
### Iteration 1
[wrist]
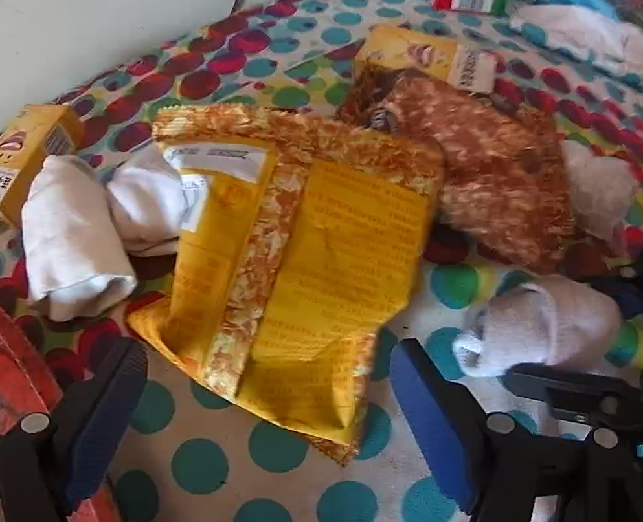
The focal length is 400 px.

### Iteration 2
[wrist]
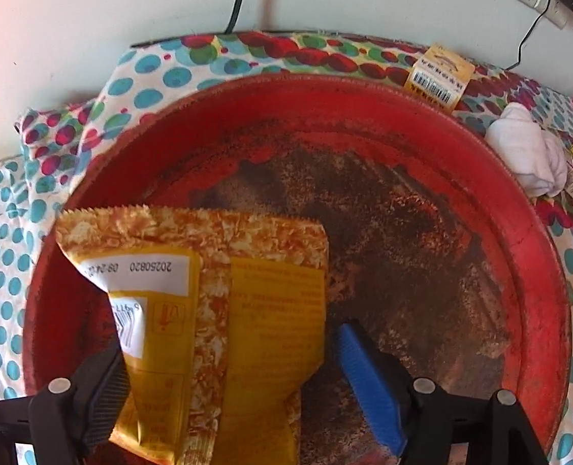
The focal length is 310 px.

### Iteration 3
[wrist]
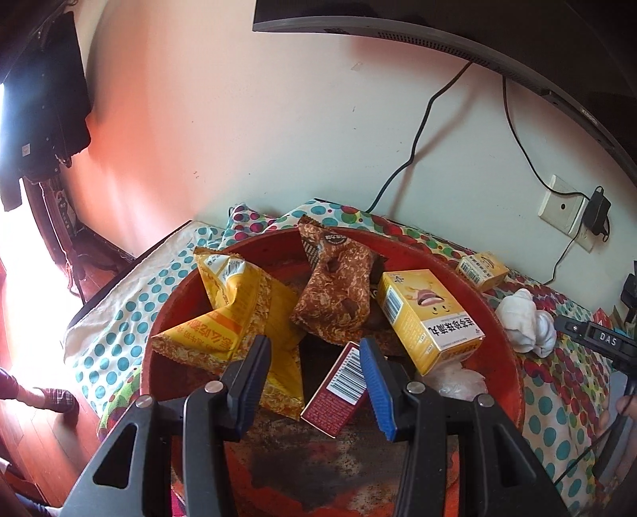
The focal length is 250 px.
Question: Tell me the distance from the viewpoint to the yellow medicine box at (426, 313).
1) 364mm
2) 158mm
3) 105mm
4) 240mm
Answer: 2

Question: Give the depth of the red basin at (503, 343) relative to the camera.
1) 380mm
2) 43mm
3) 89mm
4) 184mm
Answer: 4

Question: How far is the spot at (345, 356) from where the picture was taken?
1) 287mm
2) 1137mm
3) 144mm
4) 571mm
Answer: 3

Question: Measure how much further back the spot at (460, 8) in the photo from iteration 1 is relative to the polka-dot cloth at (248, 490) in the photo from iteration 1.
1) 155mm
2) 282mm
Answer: 1

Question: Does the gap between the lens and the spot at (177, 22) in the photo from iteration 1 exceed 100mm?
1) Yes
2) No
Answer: 1

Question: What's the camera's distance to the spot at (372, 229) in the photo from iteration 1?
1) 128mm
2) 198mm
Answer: 1

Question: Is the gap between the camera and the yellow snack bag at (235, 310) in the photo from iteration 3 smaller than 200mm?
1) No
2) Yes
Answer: 2

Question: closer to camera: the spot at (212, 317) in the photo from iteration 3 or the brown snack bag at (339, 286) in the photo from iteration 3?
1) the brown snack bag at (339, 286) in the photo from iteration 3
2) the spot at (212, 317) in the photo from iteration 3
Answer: 2

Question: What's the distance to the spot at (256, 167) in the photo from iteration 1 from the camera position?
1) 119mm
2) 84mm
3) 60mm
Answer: 1

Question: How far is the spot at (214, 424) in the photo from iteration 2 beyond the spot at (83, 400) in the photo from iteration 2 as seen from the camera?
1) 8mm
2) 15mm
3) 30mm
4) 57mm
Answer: 3

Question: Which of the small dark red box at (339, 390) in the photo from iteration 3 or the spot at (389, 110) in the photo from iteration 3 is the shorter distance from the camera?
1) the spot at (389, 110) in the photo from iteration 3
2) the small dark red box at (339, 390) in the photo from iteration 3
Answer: 2

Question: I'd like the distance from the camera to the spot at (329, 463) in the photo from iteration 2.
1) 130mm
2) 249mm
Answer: 1

